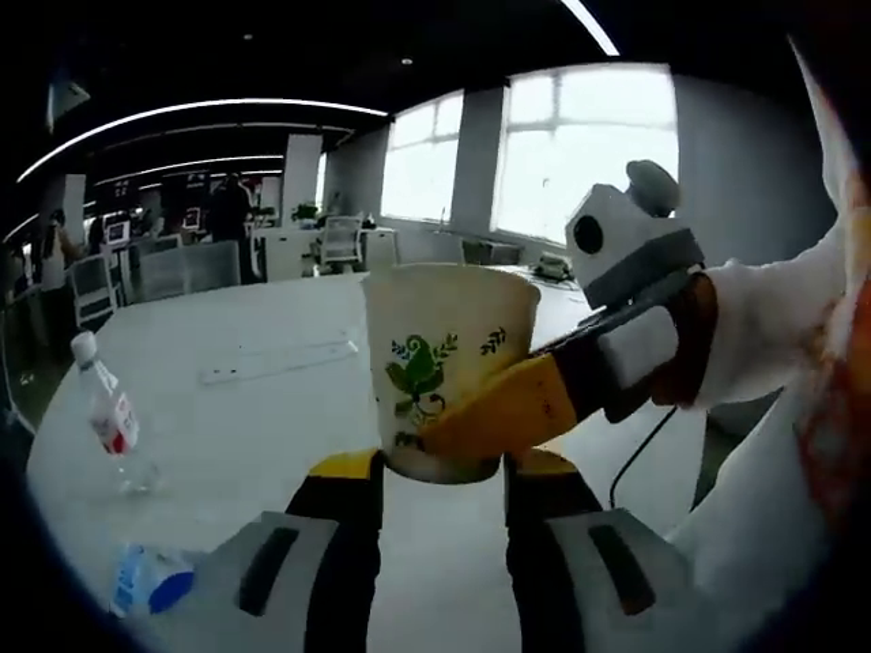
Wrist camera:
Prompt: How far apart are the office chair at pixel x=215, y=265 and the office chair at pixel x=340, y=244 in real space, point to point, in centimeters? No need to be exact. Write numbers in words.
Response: Two hundred forty centimetres

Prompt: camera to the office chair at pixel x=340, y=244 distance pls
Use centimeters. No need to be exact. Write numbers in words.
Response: Three hundred seven centimetres

